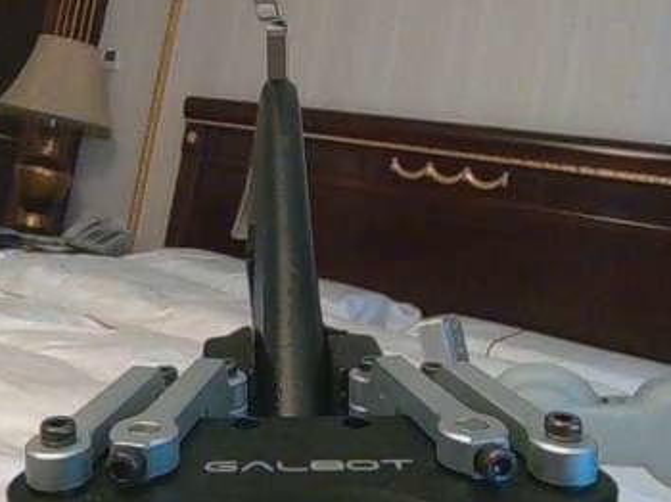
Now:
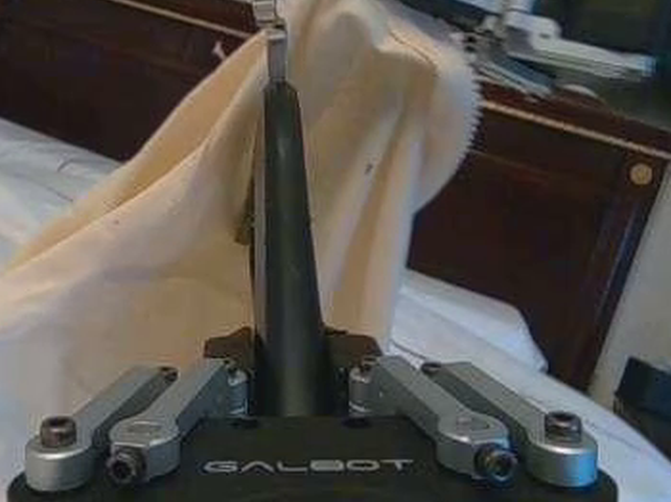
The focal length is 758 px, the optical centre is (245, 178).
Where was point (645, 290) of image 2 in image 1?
out of view
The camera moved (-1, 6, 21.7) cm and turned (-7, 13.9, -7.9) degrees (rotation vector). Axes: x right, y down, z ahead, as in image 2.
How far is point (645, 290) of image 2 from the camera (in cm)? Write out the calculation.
Match in image 1: out of view, so can't triangulate
Estimated depth: about 170.1 cm
